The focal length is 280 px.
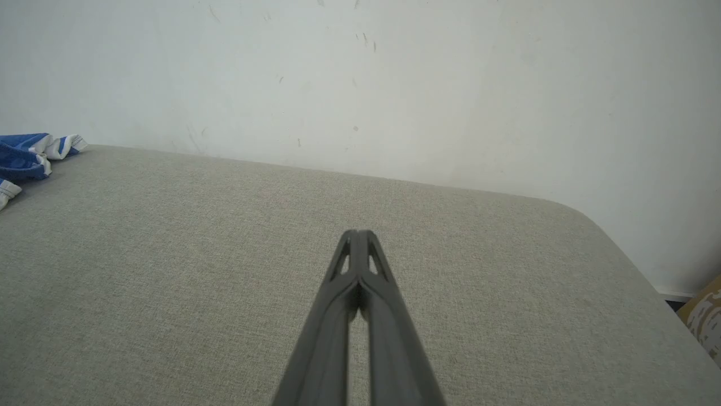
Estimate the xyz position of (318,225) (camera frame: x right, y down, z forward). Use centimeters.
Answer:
(-5.2, 2.8, 34.8)

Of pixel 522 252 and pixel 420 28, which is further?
pixel 420 28

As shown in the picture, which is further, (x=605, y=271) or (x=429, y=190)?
(x=429, y=190)

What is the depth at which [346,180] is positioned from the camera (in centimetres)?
46.2

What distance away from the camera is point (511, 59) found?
1.518 feet

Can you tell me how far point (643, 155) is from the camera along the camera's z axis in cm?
51.5

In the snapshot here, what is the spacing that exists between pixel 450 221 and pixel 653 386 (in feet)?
0.801

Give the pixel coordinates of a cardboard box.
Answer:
(707, 316)

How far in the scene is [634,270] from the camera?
1.153 ft

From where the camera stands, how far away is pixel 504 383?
0.218 metres

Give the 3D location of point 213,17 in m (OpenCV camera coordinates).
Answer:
(-0.267, -0.337, 0.496)

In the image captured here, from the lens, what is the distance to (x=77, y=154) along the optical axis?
0.490 meters

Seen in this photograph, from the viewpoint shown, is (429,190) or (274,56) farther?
(274,56)

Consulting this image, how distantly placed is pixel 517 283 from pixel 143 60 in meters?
0.773

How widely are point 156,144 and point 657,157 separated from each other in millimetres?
1085

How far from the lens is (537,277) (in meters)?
0.314

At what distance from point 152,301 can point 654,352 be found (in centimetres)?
46.8

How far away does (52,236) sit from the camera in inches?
11.72
